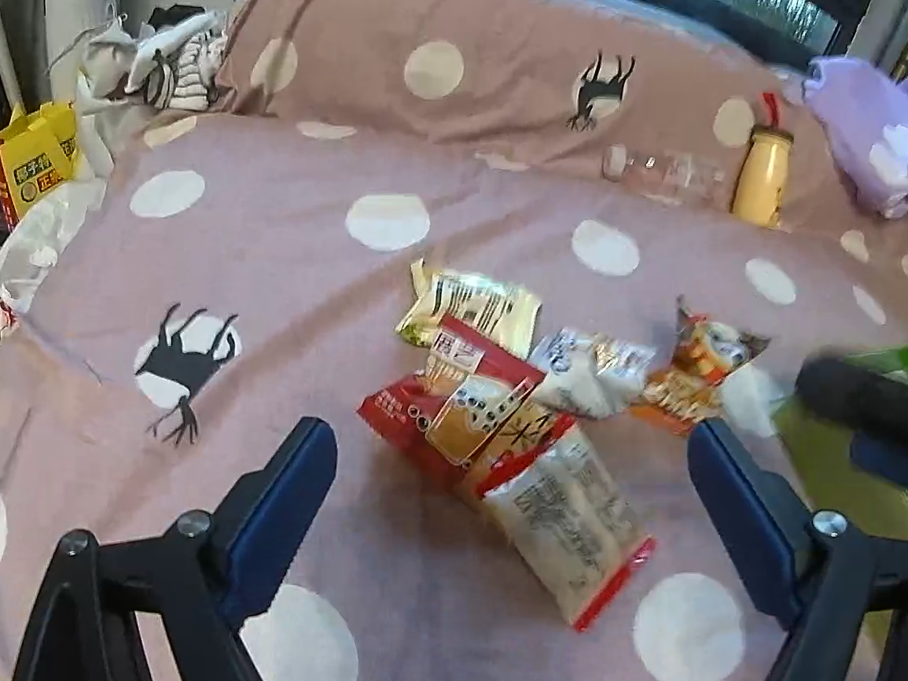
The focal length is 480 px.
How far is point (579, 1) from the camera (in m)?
0.519
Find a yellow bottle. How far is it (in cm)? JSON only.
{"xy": [759, 191], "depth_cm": 57.5}
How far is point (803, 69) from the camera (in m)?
1.226
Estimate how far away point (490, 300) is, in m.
0.306
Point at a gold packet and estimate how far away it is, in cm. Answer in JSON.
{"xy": [498, 308], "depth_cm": 30.4}
